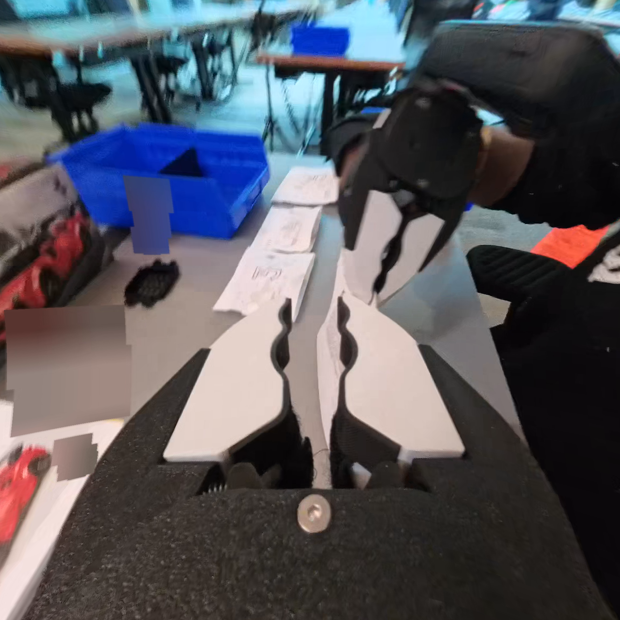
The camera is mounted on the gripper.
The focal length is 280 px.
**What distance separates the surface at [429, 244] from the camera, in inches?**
The surface at [429, 244] sits about 8.1 inches away.

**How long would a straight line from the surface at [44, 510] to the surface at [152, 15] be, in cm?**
Looks like 443.3 centimeters.

